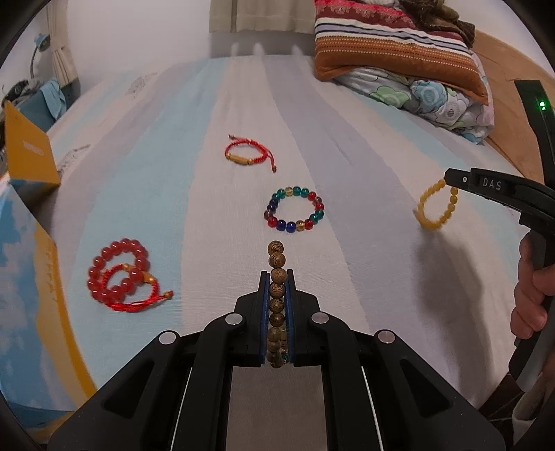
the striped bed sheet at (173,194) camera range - 23.6 centimetres
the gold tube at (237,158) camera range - 27.8 centimetres
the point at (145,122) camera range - 39.2 centimetres
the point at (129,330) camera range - 13.8 centimetres
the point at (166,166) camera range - 27.5 centimetres
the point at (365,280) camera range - 18.4 centimetres
